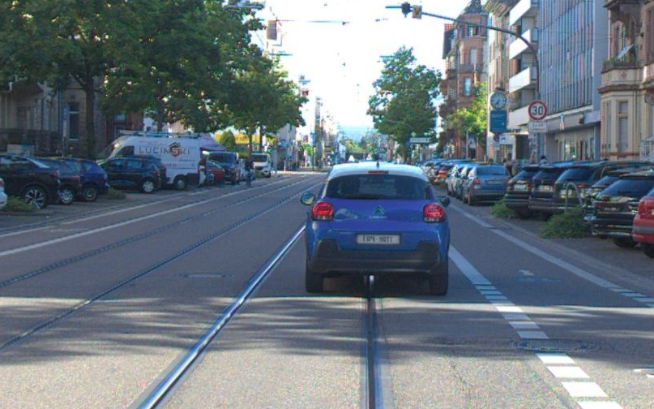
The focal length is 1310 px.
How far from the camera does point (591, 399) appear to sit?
8.54 meters

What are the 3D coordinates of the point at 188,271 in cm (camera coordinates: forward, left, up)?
(1836, 192, -88)

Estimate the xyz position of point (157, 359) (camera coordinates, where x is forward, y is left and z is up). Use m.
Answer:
(10.26, 1.31, -1.14)

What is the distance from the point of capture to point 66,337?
11454 millimetres

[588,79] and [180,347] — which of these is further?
[588,79]

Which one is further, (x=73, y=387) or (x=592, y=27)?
(x=592, y=27)

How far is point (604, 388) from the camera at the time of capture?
8.94 m

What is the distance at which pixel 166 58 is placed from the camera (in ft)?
172

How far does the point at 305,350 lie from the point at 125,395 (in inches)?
89.3

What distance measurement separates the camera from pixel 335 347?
11.1 m

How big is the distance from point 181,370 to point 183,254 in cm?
1210

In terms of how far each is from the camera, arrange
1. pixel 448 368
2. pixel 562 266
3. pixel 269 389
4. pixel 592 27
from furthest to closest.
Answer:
pixel 592 27 > pixel 562 266 > pixel 448 368 > pixel 269 389

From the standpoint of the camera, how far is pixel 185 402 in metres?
8.51

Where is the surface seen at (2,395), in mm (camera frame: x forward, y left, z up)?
(8691, 2102, -1178)

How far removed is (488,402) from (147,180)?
49989 mm

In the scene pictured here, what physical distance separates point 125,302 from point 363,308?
266 centimetres

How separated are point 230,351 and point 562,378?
112 inches

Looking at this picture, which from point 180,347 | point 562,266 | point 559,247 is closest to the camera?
point 180,347

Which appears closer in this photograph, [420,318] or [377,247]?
[420,318]

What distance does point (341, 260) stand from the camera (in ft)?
48.2

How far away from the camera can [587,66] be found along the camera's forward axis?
247 ft

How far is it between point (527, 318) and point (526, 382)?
3.87 m

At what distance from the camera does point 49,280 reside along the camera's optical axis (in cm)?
1708
